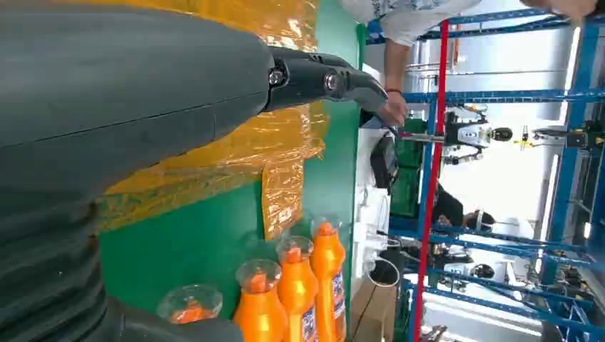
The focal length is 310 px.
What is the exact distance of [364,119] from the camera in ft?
3.115

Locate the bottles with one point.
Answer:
(292, 284)

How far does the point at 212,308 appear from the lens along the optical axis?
329 mm
